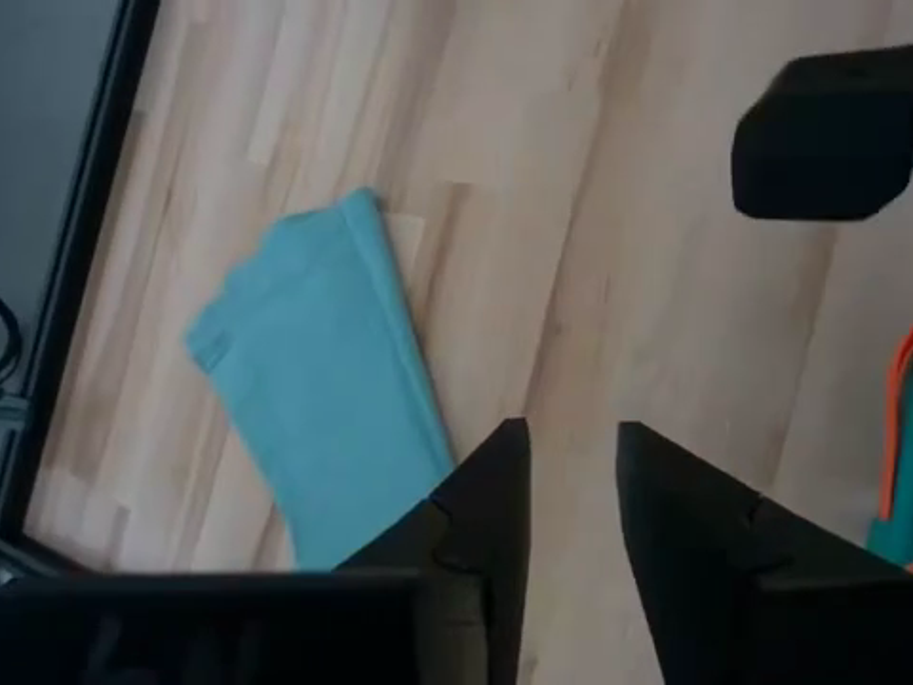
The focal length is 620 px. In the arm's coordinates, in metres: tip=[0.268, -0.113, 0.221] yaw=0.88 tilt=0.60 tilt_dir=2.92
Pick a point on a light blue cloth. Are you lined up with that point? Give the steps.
Light blue cloth: pixel (305, 351)
Going straight down, the gripper lands at: (667, 457)
Offset right in the picture ~ -0.226 m
Offset up in the picture ~ 0.069 m
Picture right, in the arm's axes = (cos(yaw), sin(yaw)) = (cos(0.88), sin(0.88)) = (0.637, 0.771)
Picture up, in the arm's axes = (-sin(yaw), cos(yaw)) = (-0.771, 0.637)
Move = offset right * picture right + offset up * picture up = -0.226 * (0.637, 0.771) + 0.069 * (-0.771, 0.637) = (-0.197, -0.130) m
Target = tip + move = (0.268, -0.113) + (-0.197, -0.130) = (0.071, -0.243) m
Length of the move = sqrt((-0.197)**2 + (-0.130)**2) = 0.236 m
Lined up (within 0.02 m)? 0.236 >= 0.02, so no
